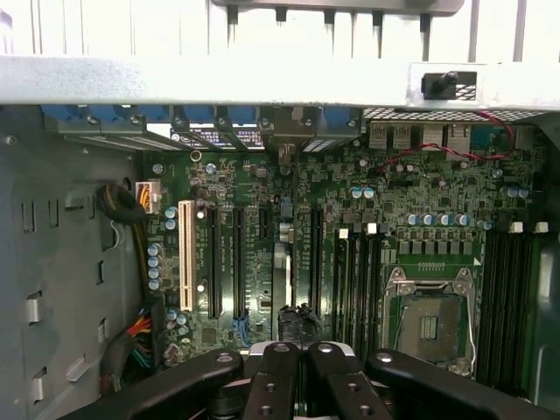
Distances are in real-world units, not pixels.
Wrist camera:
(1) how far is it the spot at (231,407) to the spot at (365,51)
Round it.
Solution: Approximately 28 centimeters.
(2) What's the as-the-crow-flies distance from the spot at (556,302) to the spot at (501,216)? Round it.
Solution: Best guess: 8 centimeters.
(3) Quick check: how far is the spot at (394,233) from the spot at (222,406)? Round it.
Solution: Estimated: 22 centimeters.
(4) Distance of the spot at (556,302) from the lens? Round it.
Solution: Looks like 27 centimeters.
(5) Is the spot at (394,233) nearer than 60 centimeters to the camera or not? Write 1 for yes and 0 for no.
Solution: 1
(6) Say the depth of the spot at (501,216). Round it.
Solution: The camera is 27 centimeters from the spot at (501,216).
